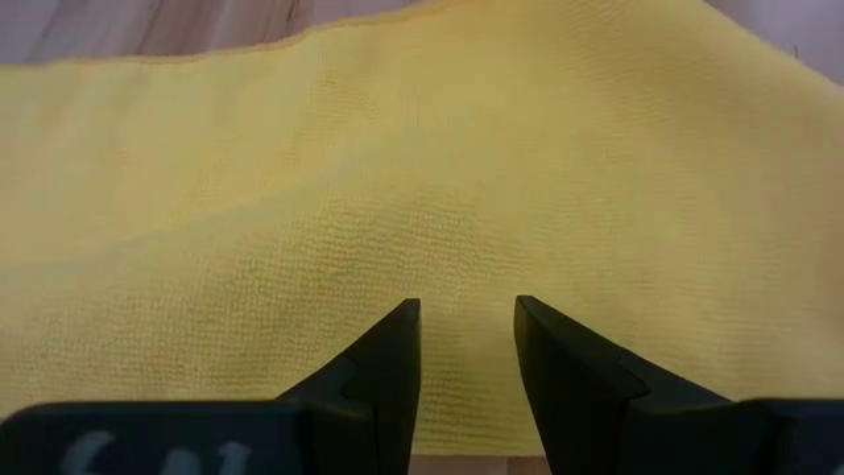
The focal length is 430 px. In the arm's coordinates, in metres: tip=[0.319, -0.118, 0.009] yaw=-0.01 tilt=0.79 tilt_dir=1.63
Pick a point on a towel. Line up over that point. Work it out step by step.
Towel: pixel (462, 153)
Where the gripper would land: (465, 325)
Gap right in the image ≈ 0.001 m
Gap up in the image ≈ 0.055 m
Image right, in the arm's axes = (cos(yaw), sin(yaw)) = (cos(-0.01), sin(-0.01)) = (1.000, -0.010)
Image up, in the arm's axes = (-sin(yaw), cos(yaw)) = (0.010, 1.000)
Move = gap right · image right + gap up · image up = 0.001 · (1.000, -0.010) + 0.055 · (0.010, 1.000) = (0.002, 0.055) m
Target = tip + move = (0.319, -0.118) + (0.002, 0.055) = (0.321, -0.063) m
Length of the move = √(0.002² + 0.055²) = 0.055 m
Already lined up (within 0.02 m)? 0.055 ≥ 0.02, so no
